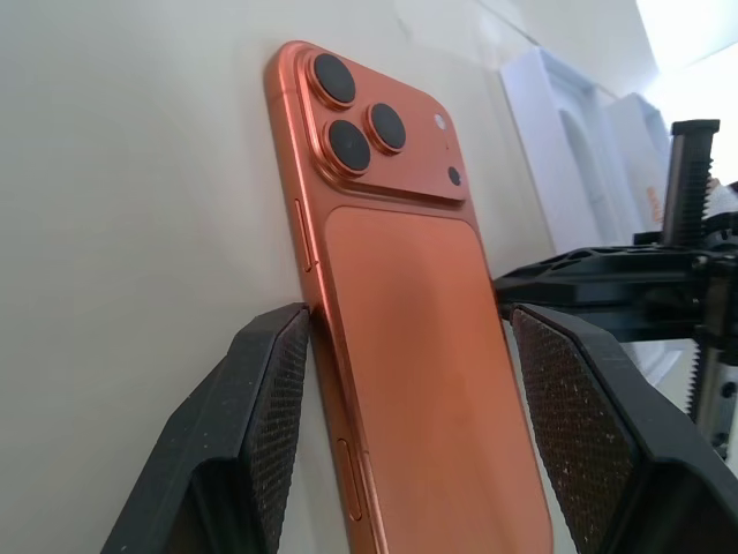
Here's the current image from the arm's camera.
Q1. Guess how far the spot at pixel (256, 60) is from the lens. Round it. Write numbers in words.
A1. Five inches

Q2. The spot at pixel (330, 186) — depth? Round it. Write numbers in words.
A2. Four inches

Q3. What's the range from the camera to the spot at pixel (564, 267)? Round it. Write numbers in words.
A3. Six inches

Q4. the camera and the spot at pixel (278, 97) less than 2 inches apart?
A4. No

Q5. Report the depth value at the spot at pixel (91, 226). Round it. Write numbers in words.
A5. Three inches

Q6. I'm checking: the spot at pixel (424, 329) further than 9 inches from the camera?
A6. No

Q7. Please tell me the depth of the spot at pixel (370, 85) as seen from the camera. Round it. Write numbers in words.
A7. Five inches

